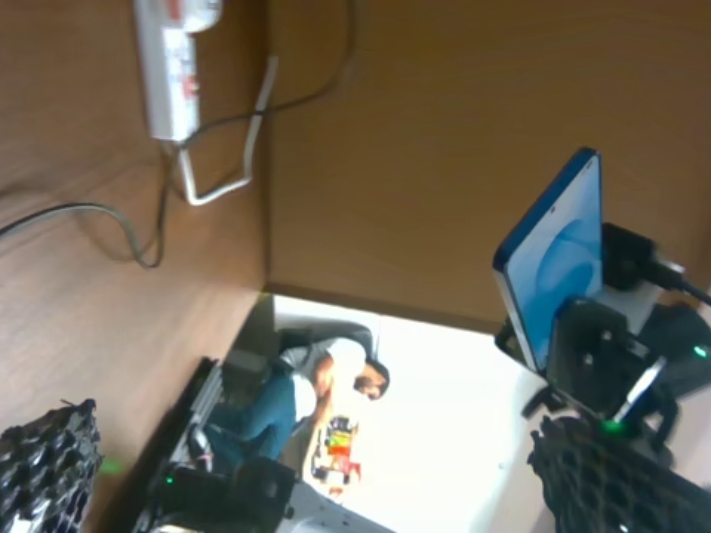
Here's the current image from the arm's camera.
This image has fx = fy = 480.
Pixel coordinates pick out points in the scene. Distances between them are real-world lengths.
est. distance the point at [433, 396] to the point at [184, 181]: 104.4 in
est. distance the point at [172, 190] to the point at [492, 178]: 21.1 in
range to the point at [184, 181]: 21.4 in
the point at [172, 190] observed depth: 20.4 in
the point at [682, 55] z-depth: 27.8 in
closest between the point at [70, 458] and the point at [433, 396]: The point at [70, 458]
